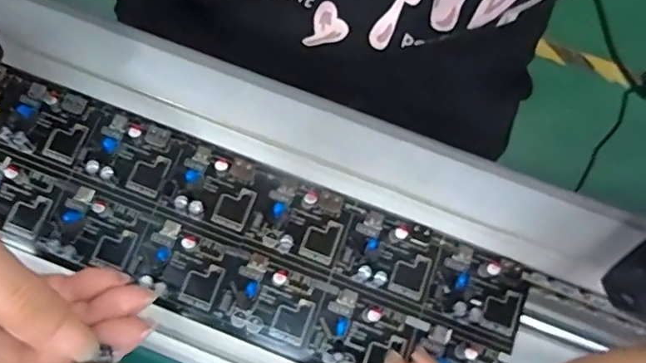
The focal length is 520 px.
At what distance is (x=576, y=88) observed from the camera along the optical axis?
3.905 ft

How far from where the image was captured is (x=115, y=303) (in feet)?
0.62

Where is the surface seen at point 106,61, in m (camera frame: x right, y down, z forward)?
(-0.127, -0.070, 0.292)

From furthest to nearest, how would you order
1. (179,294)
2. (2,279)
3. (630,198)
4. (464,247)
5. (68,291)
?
(630,198) → (464,247) → (179,294) → (68,291) → (2,279)

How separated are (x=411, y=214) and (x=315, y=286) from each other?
0.220 feet

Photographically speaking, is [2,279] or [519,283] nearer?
[2,279]

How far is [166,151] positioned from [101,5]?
1024 millimetres

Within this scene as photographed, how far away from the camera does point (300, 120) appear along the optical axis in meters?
0.31

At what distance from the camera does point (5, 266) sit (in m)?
0.15

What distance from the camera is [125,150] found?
0.929 ft

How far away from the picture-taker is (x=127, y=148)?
28.4 centimetres

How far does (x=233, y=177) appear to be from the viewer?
0.949ft

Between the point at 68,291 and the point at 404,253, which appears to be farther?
the point at 404,253

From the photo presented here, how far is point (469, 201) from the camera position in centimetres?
29.5

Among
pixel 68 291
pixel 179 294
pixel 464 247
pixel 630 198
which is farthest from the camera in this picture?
pixel 630 198

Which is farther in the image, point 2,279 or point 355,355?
point 355,355

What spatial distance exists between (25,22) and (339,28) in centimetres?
19.3

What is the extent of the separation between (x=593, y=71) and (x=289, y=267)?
1102 millimetres

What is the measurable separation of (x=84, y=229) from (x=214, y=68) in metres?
0.12

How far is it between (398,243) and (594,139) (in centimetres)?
101.5

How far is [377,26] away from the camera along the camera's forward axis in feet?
1.10

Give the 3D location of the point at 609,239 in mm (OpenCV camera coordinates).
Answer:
(151, 32, 298)

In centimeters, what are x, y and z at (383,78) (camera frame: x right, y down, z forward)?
(4.2, -7.4, 38.6)
